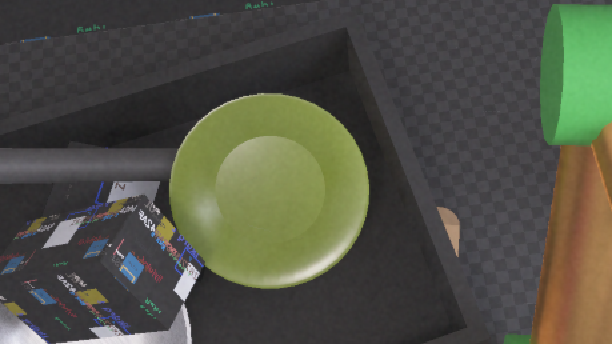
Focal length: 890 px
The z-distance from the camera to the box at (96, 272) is 57.7 cm.
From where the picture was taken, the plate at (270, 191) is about 69.7 cm away.
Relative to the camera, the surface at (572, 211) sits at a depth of 47.3 cm.
